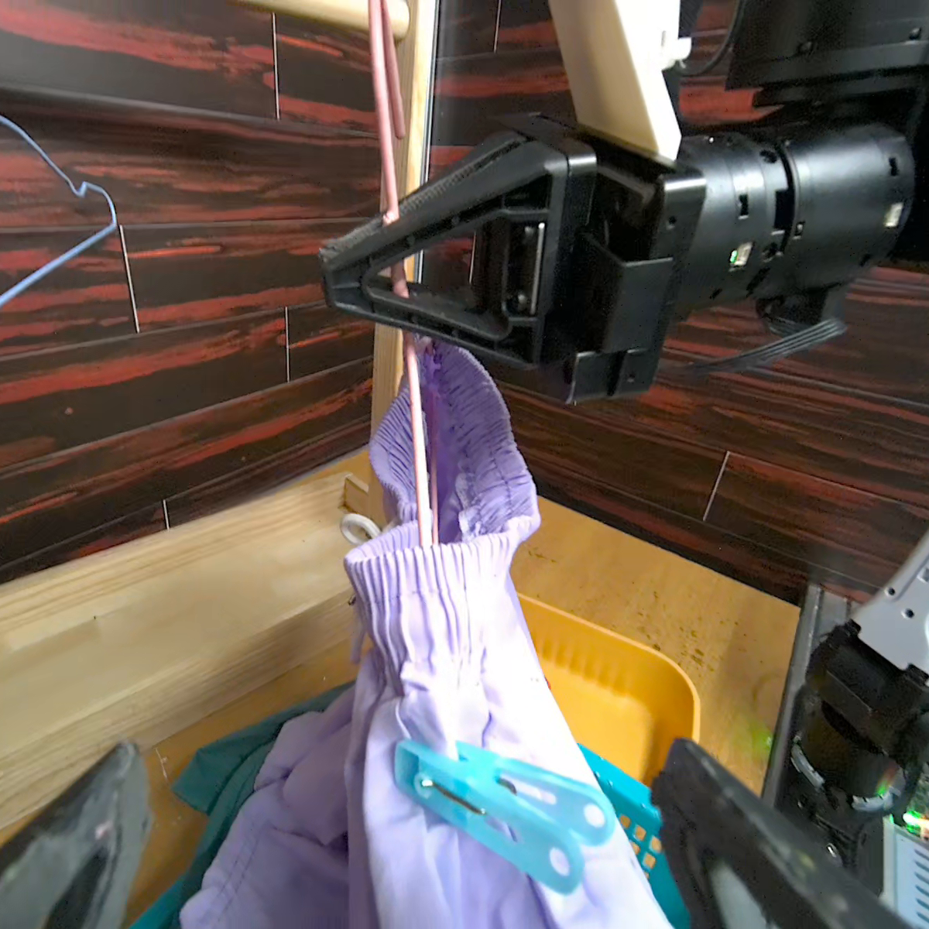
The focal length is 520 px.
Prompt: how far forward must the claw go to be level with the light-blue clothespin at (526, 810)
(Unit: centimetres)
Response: 1.7

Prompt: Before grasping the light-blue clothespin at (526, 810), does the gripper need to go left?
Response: no

